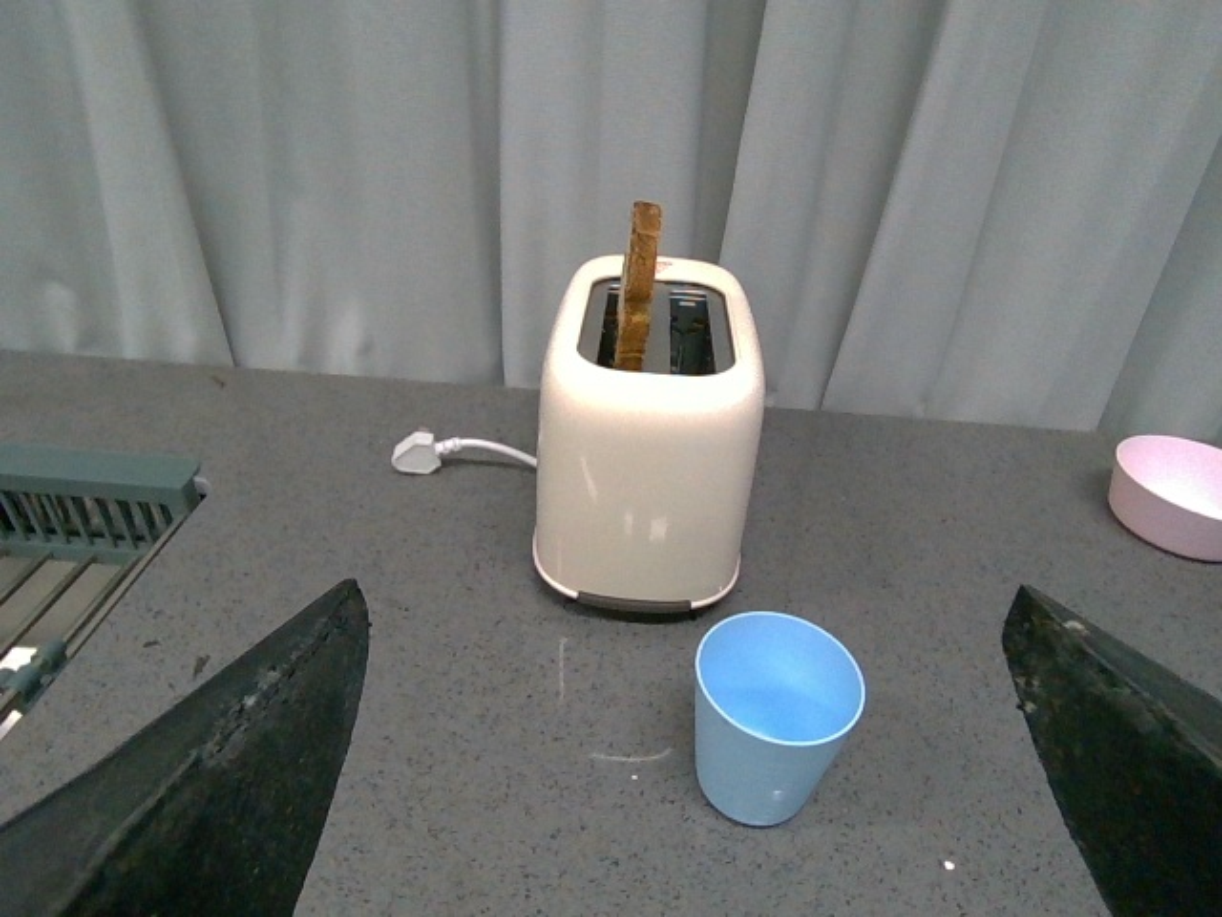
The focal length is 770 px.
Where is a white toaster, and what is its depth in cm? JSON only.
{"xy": [646, 453], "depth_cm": 41.6}
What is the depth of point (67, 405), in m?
0.679
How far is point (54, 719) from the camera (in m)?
0.404
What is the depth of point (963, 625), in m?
0.500
